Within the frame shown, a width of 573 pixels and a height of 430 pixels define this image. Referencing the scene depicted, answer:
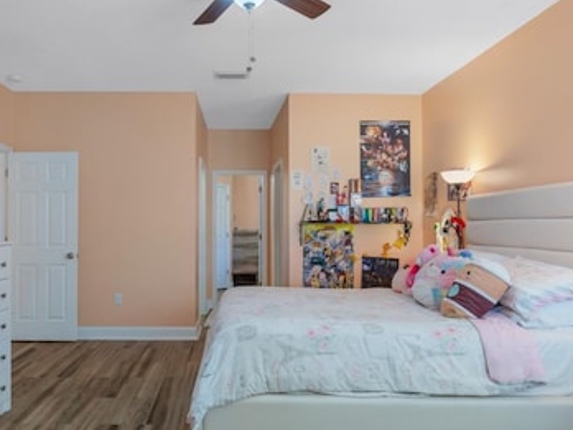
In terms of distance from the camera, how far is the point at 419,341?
7.43 ft

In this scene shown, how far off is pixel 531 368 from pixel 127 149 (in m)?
3.92

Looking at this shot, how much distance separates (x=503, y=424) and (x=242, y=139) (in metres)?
5.07

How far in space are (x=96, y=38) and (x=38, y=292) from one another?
2.77 meters

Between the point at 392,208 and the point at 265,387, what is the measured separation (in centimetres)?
306

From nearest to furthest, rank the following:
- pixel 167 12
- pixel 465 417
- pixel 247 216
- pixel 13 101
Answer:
pixel 465 417
pixel 167 12
pixel 13 101
pixel 247 216

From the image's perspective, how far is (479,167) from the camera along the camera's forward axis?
3865 millimetres

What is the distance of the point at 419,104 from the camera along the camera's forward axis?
4910mm

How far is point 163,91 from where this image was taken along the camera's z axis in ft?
14.8

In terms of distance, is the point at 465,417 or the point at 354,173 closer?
the point at 465,417

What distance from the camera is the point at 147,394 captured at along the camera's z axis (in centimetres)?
309

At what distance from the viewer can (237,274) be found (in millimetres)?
8636

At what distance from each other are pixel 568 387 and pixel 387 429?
927 mm

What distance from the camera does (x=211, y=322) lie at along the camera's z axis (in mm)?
2598

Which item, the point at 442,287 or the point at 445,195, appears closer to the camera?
the point at 442,287

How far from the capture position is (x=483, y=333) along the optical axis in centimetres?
232

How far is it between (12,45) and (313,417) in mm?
3456

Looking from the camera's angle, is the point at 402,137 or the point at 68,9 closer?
the point at 68,9

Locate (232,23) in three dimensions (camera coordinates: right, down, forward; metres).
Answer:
(-0.40, -1.35, 2.99)

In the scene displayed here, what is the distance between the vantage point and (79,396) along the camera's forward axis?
2.99 meters

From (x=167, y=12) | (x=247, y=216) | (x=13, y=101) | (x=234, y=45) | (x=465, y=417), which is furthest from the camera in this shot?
(x=247, y=216)

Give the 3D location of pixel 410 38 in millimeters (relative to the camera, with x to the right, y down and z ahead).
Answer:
(909, -1348, 3434)

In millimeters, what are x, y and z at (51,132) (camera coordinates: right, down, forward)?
(-2583, -901, 4361)
